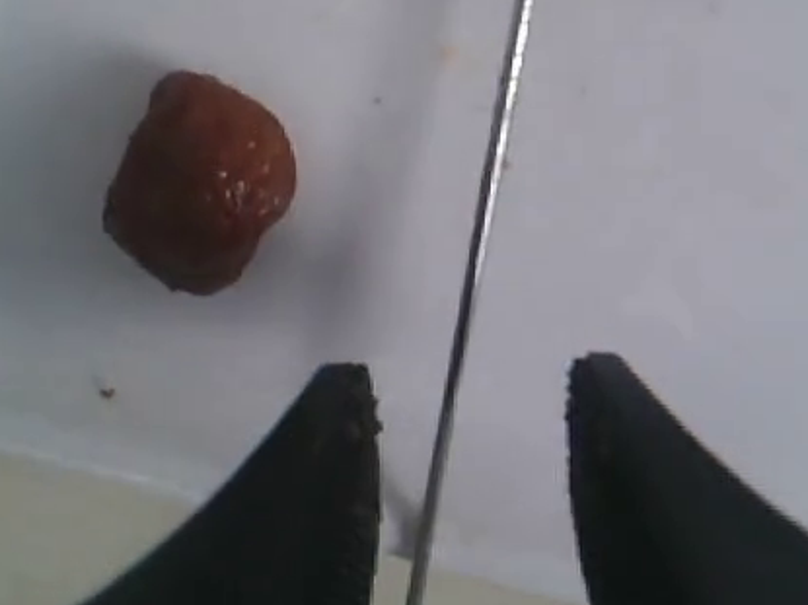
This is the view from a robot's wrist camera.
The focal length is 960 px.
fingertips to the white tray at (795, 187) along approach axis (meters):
0.032
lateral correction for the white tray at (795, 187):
right
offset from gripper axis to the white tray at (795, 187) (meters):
right: 0.049 and up: 0.020
